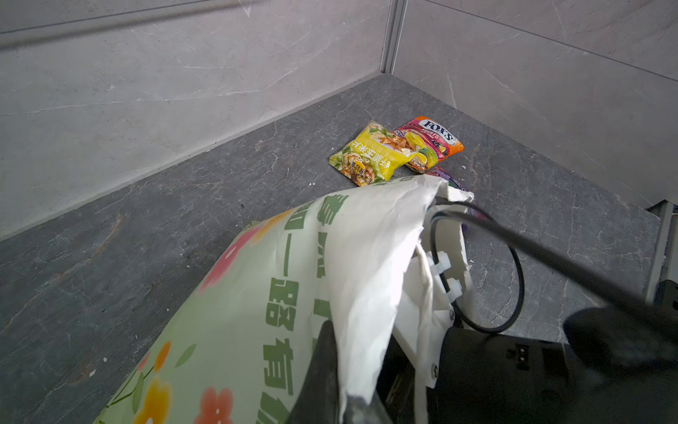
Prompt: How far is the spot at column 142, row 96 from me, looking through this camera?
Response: 408 mm

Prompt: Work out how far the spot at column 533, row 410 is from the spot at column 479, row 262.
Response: 318 mm

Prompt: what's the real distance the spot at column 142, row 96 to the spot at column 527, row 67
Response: 801 mm

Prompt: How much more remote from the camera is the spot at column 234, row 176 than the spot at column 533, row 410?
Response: 366 mm

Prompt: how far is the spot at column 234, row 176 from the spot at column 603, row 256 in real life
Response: 667 mm

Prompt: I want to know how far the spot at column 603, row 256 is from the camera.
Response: 400 mm

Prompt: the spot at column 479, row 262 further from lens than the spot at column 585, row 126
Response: no

